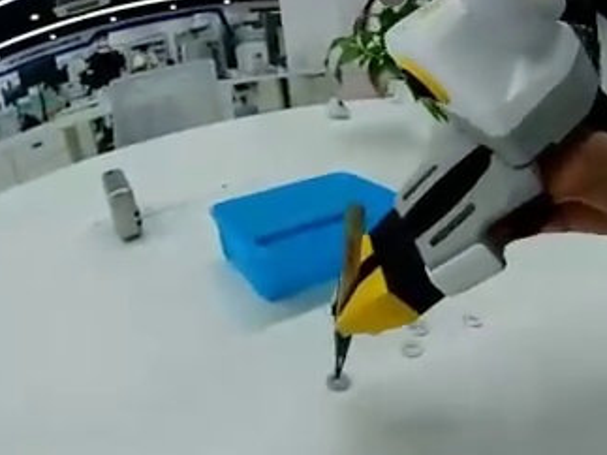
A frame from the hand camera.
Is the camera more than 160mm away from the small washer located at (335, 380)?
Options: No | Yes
Yes
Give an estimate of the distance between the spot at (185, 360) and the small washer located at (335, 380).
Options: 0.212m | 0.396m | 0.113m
0.113m
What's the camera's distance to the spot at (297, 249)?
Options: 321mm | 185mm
321mm
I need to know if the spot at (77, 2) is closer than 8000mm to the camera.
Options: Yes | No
Yes
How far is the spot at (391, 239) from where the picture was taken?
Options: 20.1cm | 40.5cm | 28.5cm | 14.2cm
20.1cm
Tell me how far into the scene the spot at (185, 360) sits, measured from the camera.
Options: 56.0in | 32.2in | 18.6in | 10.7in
10.7in
